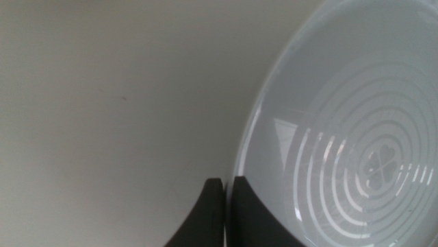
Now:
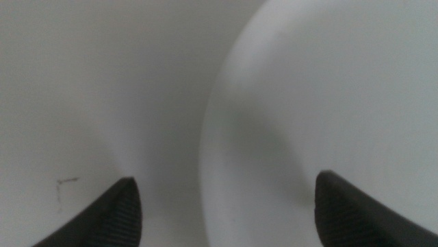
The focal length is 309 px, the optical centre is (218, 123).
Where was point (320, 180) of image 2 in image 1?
on the gripper
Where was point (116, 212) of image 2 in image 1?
on the gripper
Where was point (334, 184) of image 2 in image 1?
on the gripper
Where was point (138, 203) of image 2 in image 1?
on the gripper
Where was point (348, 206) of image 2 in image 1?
on the gripper
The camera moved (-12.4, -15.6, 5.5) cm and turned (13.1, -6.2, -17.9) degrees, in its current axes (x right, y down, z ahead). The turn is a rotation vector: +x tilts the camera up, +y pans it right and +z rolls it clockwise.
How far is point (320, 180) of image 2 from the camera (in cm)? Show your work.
Match in image 1: it moves with the camera, so can't triangulate
Depth ≈ 11.4 cm
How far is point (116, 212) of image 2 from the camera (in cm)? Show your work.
Match in image 1: it moves with the camera, so can't triangulate
Depth ≈ 9.8 cm
